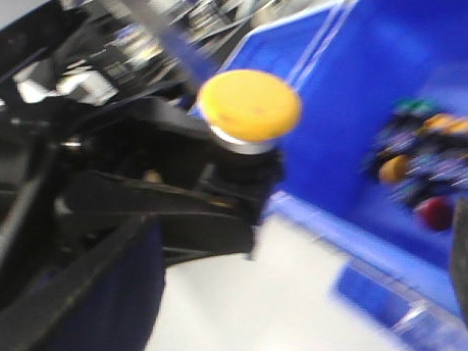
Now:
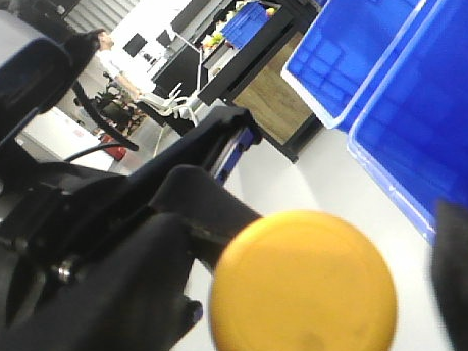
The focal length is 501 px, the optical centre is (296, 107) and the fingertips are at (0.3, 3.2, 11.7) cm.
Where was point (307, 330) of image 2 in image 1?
[256, 106]
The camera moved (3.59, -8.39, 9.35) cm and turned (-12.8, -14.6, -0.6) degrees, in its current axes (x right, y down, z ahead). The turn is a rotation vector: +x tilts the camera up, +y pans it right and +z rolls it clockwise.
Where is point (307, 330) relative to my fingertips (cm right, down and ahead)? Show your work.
Match in image 1: (256, 106)
Lens distortion: small
Without the rotation = (256, 106) rotated by (12.8, 14.6, 0.6) degrees = (386, -9)
Parallax in y = -9 - 330 = -339 px
Pixels from centre = -9 - 107 = -116 px
Depth = (focal length · move down - pixels from centre · move ahead) / parallax = (501 · (-8.39) - (-116) · 9.35) / (-339) = (-4203.39 - (-1084.6)) / (-339) = -3118.79 / (-339) = 9.2 cm
Right of the camera = (x - centre x) · depth / focal length = (307 - 296) · 9.2 / 501 = 0.2 cm
Down from the camera = (y - centre y) · depth / focal length = (330 - 107) · 9.2 / 501 = 4.1 cm
From the fingertips = (right, down, depth) - fingertips = (0.2, 4.1, 9.2) - (0.3, 3.2, 11.7) = (-0.1, 0.9, -2.5) cm
Between the fingers? maybe
